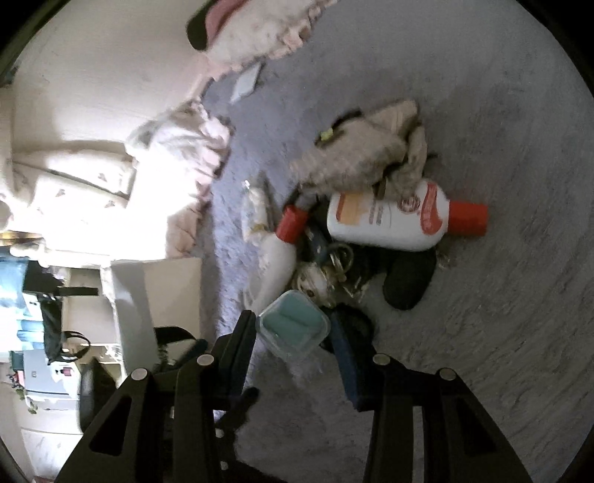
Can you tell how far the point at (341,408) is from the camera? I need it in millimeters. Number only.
189
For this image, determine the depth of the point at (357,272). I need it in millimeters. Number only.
183
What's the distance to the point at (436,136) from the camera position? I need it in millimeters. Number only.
146
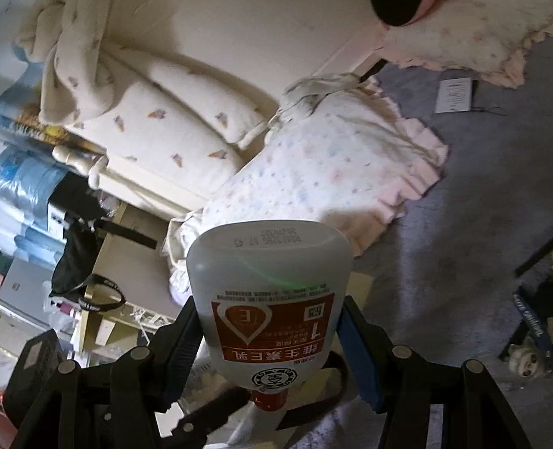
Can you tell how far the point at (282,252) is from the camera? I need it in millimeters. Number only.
85
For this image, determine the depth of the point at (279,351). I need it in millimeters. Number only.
98
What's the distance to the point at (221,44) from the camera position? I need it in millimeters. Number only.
562
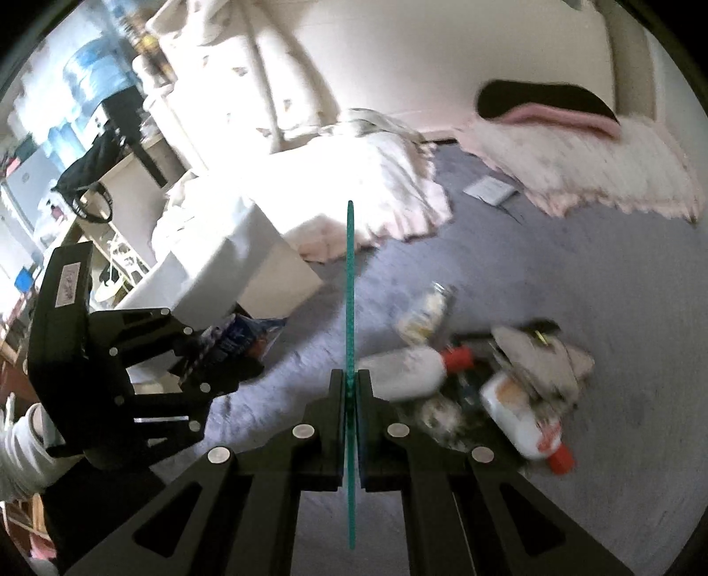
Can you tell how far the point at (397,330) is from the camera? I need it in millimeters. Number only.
327
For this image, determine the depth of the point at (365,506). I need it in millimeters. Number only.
218
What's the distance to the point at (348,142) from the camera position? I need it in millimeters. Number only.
503
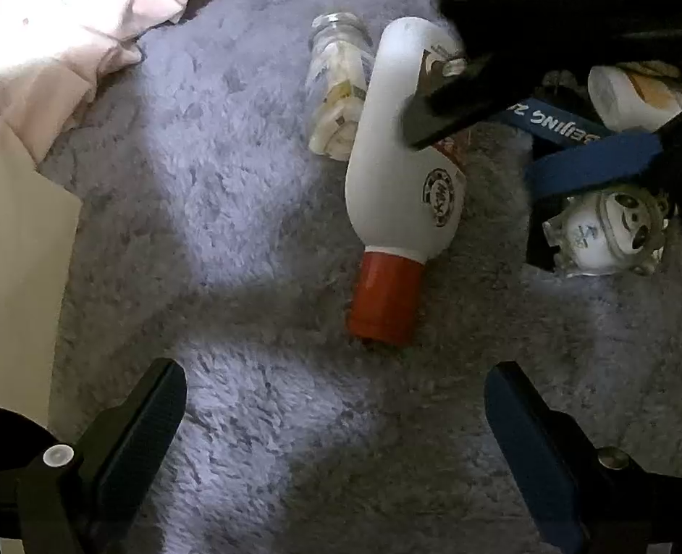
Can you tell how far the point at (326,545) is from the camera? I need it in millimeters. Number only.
144
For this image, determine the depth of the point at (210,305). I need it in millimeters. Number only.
180
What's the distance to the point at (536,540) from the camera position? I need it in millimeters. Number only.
136
